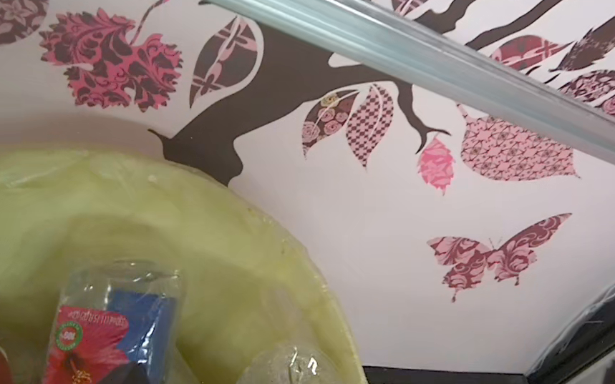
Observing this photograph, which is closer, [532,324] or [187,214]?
[187,214]

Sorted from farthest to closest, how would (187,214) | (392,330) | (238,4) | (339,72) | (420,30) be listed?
(392,330), (339,72), (187,214), (420,30), (238,4)

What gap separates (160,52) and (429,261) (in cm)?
38.2

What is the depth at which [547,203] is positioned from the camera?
52.1 centimetres

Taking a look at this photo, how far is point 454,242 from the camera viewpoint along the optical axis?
553 mm

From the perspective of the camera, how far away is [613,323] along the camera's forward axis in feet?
2.292

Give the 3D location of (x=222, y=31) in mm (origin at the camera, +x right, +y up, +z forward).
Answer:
(-57, 105, 328)

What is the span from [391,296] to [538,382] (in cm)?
37.5

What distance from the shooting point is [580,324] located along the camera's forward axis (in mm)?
741

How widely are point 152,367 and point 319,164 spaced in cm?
21.0

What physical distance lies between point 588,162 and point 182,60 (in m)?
0.410

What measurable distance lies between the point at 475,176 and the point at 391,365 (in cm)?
33.4

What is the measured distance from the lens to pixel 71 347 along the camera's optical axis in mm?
280

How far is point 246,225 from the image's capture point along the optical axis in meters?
0.323

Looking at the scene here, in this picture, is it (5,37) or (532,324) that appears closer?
(5,37)

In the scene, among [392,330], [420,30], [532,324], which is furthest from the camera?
[532,324]

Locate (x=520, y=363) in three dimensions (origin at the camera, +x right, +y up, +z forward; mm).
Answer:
(350, -256, 783)

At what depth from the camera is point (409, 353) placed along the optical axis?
697 millimetres

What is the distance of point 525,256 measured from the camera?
0.599 m

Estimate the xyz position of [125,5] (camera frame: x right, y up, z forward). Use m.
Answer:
(-0.113, 0.112, 0.309)

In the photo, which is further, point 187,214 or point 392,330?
point 392,330

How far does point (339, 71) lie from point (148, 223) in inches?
6.53

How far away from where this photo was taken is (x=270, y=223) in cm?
31.7
